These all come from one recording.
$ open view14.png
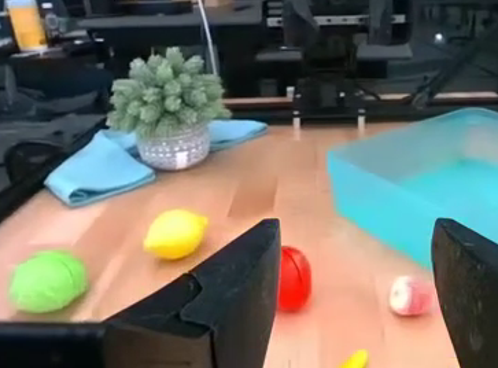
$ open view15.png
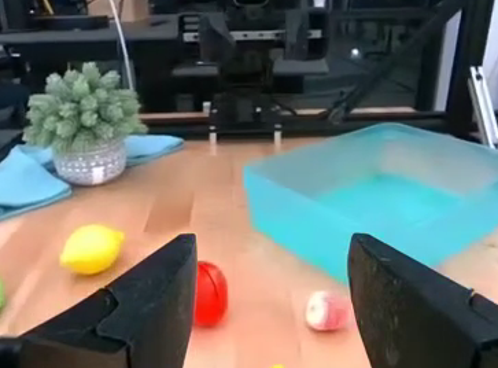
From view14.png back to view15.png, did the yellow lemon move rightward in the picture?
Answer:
No
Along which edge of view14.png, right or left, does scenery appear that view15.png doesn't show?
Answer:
Left
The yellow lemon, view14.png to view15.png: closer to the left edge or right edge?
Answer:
Left edge
